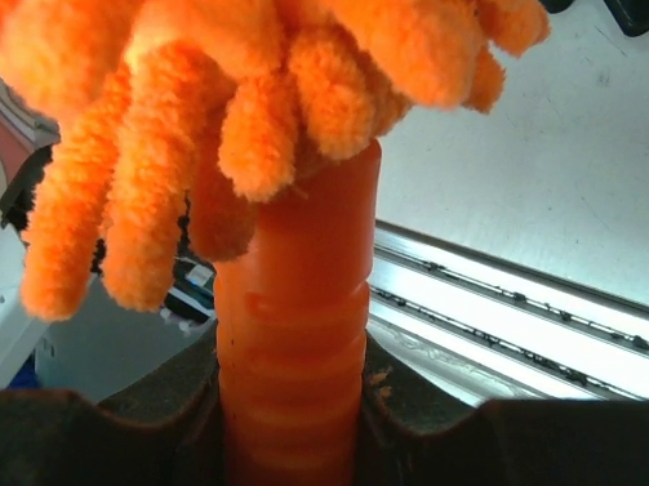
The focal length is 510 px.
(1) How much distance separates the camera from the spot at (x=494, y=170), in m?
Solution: 0.296 m
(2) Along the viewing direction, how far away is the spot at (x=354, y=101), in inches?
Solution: 2.3 in
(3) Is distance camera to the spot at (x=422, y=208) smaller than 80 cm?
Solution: Yes
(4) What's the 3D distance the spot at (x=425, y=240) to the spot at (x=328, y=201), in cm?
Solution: 26.1 cm
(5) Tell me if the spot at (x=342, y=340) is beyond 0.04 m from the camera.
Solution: Yes
